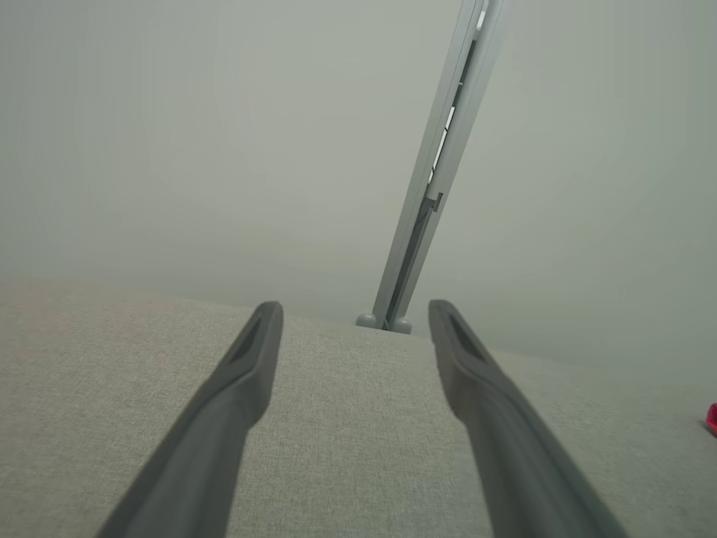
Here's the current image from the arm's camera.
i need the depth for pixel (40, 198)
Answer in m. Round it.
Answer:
0.62 m
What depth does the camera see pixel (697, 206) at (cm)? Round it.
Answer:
67 cm
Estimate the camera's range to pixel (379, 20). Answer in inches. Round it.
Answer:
22 in
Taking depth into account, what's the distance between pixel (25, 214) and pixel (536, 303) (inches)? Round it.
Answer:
38 in
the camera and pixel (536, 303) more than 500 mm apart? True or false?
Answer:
true
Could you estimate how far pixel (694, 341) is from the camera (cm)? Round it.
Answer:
78 cm
